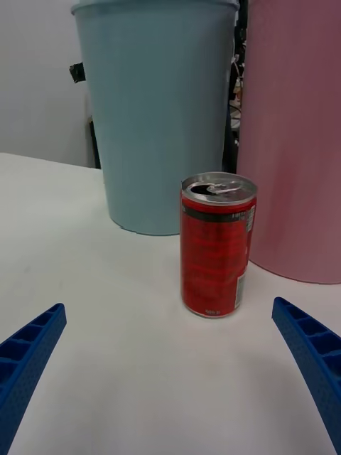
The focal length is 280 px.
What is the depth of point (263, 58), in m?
0.200
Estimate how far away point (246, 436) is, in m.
0.151
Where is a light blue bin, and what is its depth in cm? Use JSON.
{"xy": [159, 90], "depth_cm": 24.4}
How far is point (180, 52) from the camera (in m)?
0.230
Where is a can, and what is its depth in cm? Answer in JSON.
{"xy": [217, 220], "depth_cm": 17.2}
